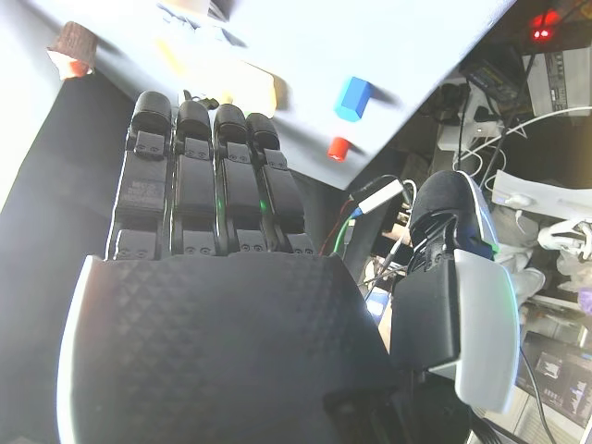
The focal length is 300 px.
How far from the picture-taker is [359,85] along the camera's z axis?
34.1 cm
